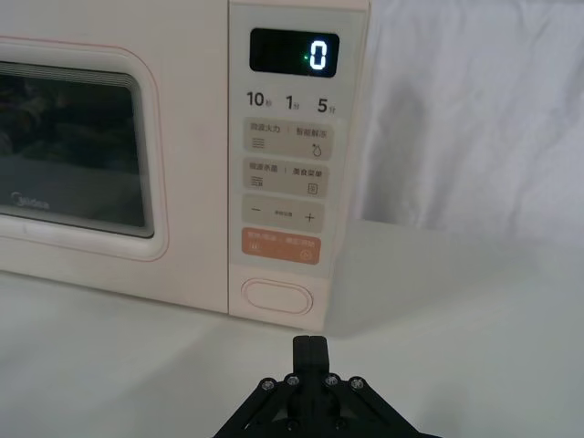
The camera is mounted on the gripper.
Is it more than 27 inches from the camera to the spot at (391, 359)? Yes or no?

No.

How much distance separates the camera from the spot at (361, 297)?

14.3 inches.

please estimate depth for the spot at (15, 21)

9.0 inches.

